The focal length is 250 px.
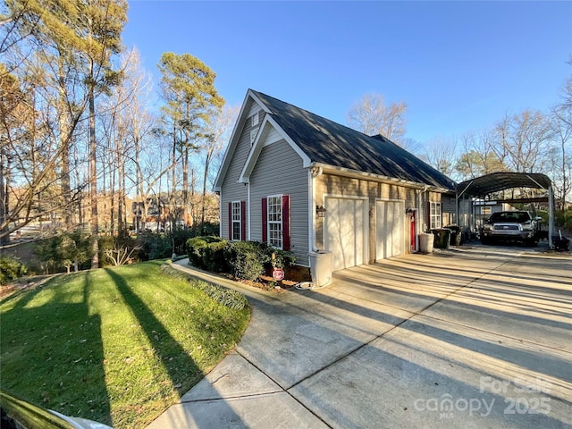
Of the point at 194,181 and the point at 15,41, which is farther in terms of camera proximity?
the point at 194,181

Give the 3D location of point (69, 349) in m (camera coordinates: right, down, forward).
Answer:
(-3.25, 2.02, 3.76)

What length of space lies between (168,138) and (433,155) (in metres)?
31.4

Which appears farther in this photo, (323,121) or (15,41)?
(323,121)

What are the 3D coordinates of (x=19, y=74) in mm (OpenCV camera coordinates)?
(-3287, -1723, 3090)

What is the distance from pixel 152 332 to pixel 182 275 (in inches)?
161

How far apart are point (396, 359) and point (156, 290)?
5646mm

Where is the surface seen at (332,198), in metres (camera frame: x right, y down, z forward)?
(1.45, -0.48, 7.78)

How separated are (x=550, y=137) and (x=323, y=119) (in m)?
29.2

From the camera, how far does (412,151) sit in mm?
30844

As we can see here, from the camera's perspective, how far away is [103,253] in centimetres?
1378

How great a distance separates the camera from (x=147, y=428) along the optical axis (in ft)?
7.30

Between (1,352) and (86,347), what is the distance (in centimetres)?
175

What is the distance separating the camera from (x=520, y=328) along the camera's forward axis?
3.89m

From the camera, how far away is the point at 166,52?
19.0 meters

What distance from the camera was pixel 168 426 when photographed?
2240mm

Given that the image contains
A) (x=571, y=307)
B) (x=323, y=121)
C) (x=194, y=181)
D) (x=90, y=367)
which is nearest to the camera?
(x=90, y=367)

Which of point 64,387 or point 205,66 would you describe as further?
point 205,66

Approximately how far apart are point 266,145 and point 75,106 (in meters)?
6.08

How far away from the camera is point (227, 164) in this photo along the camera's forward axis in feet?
38.4

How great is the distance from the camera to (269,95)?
35.7 ft

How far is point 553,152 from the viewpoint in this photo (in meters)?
26.1

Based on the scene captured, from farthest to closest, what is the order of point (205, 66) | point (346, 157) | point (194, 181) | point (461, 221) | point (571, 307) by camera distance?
point (194, 181), point (205, 66), point (461, 221), point (346, 157), point (571, 307)
